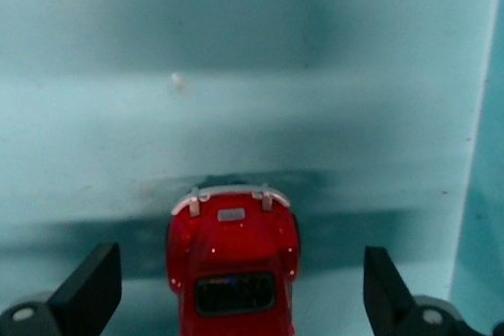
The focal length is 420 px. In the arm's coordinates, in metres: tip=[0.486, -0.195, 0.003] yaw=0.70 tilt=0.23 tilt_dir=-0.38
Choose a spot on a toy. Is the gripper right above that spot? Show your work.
Toy: at (233, 233)
Where the gripper would land: (246, 257)
Error right in the image ≈ -0.004 m
Error up in the image ≈ 0.027 m
Image right, in the arm's axes = (cos(yaw), sin(yaw)) = (cos(0.70), sin(0.70)) = (0.765, 0.644)
Image up, in the arm's axes = (-sin(yaw), cos(yaw)) = (-0.644, 0.765)
Move = error right × image right + error up × image up = -0.004 × (0.765, 0.644) + 0.027 × (-0.644, 0.765) = (-0.020, 0.018) m
New position = tip + move = (0.486, -0.195) + (-0.020, 0.018) = (0.466, -0.177) m
Length of the move = √((-0.020)² + 0.018²) = 0.027 m
Lined up (within 0.02 m)? 0.027 ≥ 0.02, so no
